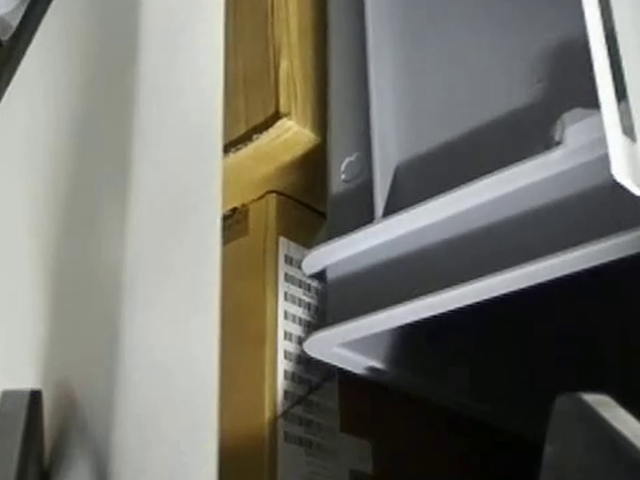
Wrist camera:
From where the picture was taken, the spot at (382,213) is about 16.7 in away.
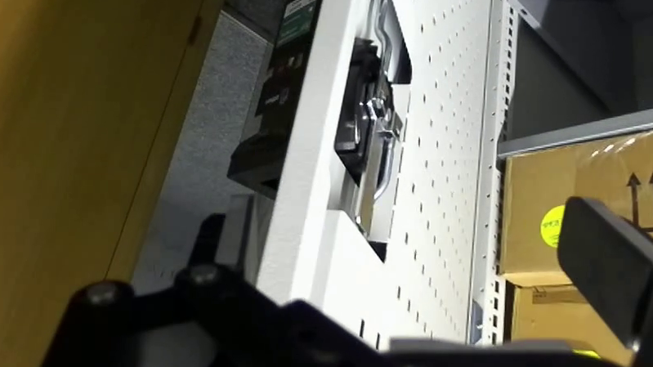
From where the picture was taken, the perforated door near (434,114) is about 19.1 in away.
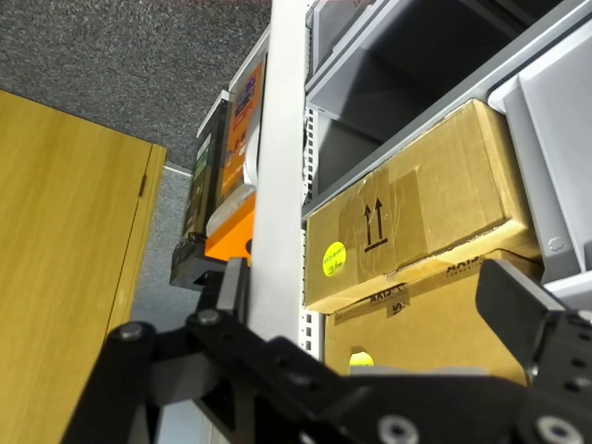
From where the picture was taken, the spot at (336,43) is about 38.9 in away.
